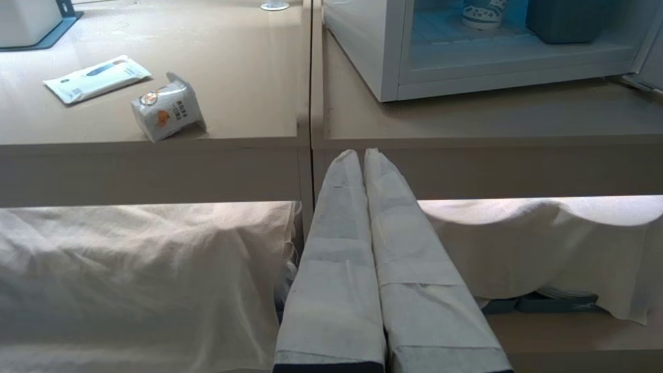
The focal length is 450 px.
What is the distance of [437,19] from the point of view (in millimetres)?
655

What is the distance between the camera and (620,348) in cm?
86.6

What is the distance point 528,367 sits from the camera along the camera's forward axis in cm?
88.8

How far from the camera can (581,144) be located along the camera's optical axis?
53.1cm

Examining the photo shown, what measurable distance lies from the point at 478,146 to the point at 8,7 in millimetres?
746

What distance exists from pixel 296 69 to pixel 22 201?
407mm

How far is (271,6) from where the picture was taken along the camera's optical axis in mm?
888

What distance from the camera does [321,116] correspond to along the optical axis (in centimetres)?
50.8

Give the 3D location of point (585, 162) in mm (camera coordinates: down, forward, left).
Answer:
(-29, 551, -311)

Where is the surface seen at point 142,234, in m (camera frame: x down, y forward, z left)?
(0.091, 0.828, 0.354)

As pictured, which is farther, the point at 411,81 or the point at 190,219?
the point at 190,219

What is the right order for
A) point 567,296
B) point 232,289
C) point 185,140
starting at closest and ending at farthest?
point 185,140 < point 232,289 < point 567,296

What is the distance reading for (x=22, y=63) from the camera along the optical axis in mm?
695

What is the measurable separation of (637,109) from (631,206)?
0.955 feet

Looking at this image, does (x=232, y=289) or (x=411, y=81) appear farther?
(x=232, y=289)

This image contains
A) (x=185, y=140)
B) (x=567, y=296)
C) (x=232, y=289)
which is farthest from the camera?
(x=567, y=296)

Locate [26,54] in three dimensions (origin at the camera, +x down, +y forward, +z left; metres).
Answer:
(-0.218, 0.726, 0.503)

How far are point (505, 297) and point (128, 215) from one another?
737 millimetres

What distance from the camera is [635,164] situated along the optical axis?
0.556 meters

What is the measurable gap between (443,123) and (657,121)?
10.39 inches

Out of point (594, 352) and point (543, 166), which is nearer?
point (543, 166)

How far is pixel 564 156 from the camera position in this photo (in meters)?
0.543

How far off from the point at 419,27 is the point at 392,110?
6.14 inches
